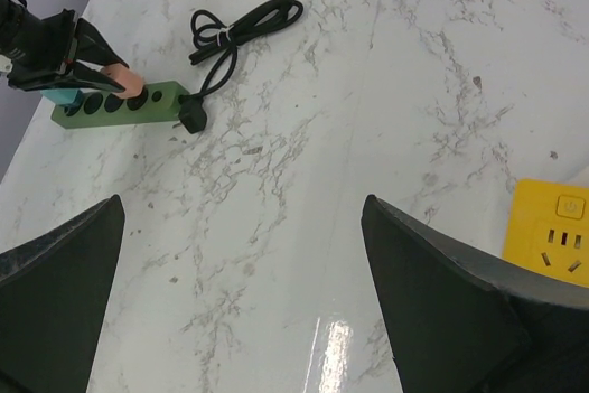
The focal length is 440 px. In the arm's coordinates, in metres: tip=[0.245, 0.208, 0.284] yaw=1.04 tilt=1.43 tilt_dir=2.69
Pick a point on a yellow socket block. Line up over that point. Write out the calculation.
Yellow socket block: pixel (555, 240)
Going straight down, the gripper lands at: (404, 323)
Gap right in the picture ≈ 0.109 m
Gap up in the picture ≈ 0.023 m
Picture right, in the arm's axes = (cos(yaw), sin(yaw)) = (cos(1.04), sin(1.04)) = (0.506, 0.862)
Picture up, in the arm's axes = (-sin(yaw), cos(yaw)) = (-0.862, 0.506)
Move = gap right × picture right + gap up × picture up = 0.109 × (0.506, 0.862) + 0.023 × (-0.862, 0.506) = (0.035, 0.106) m
New position = tip + move = (0.245, 0.208) + (0.035, 0.106) = (0.280, 0.314) m
Length of the move = √(0.035² + 0.106²) = 0.112 m
Lined up before moving (within 0.02 m)? 0.112 ≥ 0.02, so no
